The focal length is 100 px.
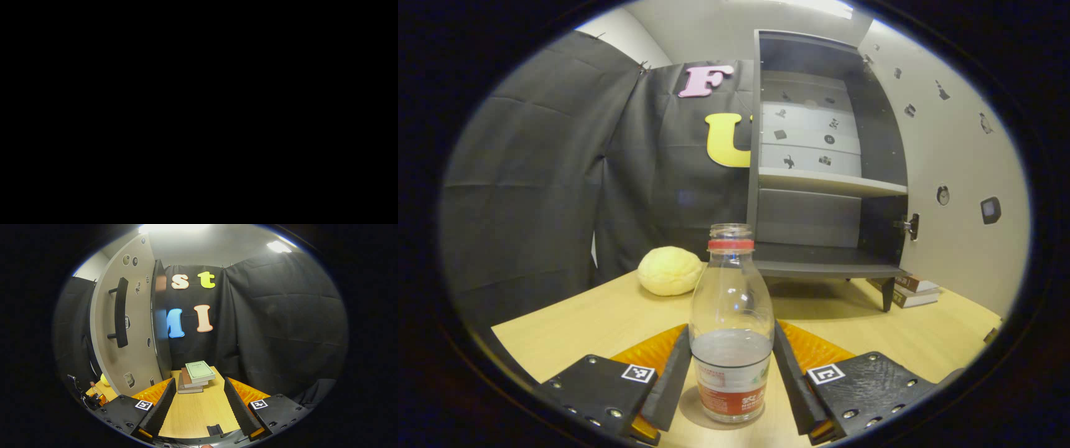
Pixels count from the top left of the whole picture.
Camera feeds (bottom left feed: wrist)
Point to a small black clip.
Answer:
(215,430)

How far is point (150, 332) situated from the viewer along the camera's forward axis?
39.6 centimetres

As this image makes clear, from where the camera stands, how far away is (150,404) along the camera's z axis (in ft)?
0.209

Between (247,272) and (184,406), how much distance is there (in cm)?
132.2

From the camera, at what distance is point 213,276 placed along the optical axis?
94.1cm

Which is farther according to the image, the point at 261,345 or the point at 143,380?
the point at 261,345

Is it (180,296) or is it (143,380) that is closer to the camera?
(143,380)

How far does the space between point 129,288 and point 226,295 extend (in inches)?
38.65

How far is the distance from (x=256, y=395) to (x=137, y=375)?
281 millimetres

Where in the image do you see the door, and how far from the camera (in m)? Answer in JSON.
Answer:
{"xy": [136, 326], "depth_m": 0.255}

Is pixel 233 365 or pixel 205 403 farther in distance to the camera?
pixel 233 365

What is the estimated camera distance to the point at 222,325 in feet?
3.225

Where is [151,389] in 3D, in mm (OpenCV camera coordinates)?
(-63, 76, 102)

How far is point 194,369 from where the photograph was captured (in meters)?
0.697

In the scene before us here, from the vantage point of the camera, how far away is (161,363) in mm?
448

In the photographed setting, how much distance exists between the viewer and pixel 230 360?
1.031 meters

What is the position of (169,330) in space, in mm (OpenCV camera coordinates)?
(-279, -84, 883)

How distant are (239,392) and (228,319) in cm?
95.8

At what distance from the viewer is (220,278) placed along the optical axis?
0.956 metres
